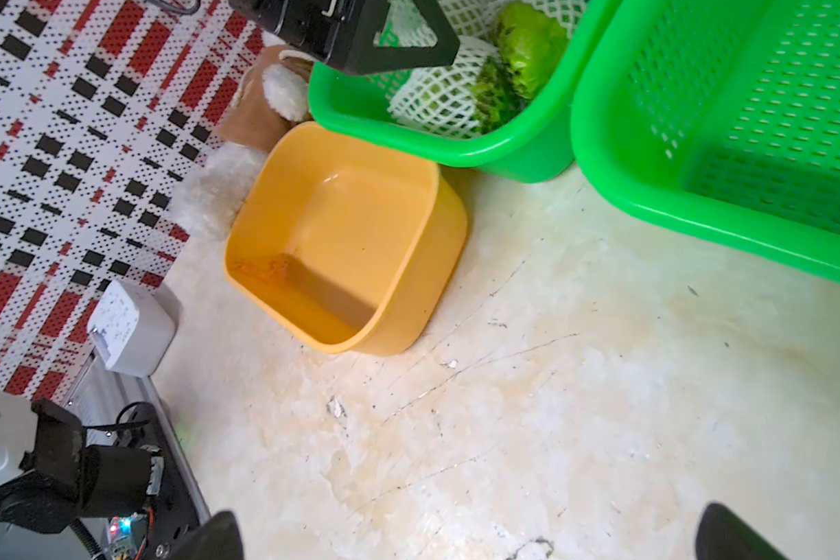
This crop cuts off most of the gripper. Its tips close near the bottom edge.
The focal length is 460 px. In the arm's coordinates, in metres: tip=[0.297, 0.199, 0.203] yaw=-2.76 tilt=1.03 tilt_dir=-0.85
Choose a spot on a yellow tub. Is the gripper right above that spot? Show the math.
Yellow tub: at (351, 225)
Spot straight below the gripper: (641, 541)
Offset right in the image ≈ -0.232 m
Offset up in the image ≈ 0.258 m
Image right, in the arm's axes = (cos(yaw), sin(yaw)) = (cos(-2.76), sin(-2.76)) = (-0.928, -0.372)
Image up, in the arm's axes = (-sin(yaw), cos(yaw)) = (0.372, -0.928)
Move = offset right * image right + offset up * image up = -0.232 * (-0.928, -0.372) + 0.258 * (0.372, -0.928) = (0.311, -0.153) m
Goal = tip + move = (0.297, 0.199) + (0.311, -0.153) = (0.608, 0.046) m
Length of the move = sqrt(0.311^2 + (-0.153)^2) = 0.347 m
Lined up (within 0.02 m)? 0.347 >= 0.02, so no
